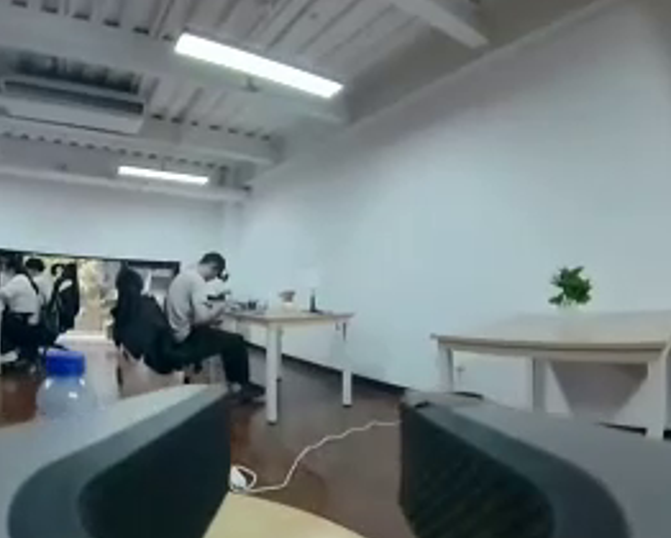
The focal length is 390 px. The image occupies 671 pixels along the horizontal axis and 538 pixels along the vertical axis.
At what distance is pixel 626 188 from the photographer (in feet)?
6.070

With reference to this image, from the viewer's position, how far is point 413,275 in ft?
10.401

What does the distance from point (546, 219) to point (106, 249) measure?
4.934 meters

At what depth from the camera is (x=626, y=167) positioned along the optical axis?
183.3cm

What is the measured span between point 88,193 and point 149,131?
4.105ft

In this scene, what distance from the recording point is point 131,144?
13.890 feet

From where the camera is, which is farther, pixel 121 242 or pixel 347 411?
pixel 121 242

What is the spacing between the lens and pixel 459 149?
274.7 centimetres

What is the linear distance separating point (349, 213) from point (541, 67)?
2.177 metres

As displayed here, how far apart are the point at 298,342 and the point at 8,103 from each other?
3971 mm

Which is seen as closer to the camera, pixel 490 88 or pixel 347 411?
pixel 490 88

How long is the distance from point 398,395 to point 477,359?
0.894 meters

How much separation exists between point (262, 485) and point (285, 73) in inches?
94.10

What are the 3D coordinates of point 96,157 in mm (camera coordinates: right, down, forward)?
(-3135, -1372, 4377)

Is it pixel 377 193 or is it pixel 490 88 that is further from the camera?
pixel 377 193

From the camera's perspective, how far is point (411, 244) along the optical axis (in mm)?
3182

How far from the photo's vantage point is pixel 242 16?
2443 mm

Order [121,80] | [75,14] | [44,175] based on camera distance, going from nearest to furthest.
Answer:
[75,14], [121,80], [44,175]

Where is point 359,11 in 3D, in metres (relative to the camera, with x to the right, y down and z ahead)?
(0.198, -1.876, 2.445)

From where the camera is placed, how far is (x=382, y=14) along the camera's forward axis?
2486 millimetres

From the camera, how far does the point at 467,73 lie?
8.604 feet

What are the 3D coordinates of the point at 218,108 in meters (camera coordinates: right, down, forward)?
(-1.314, -1.777, 3.967)

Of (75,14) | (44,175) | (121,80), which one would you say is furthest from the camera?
(44,175)
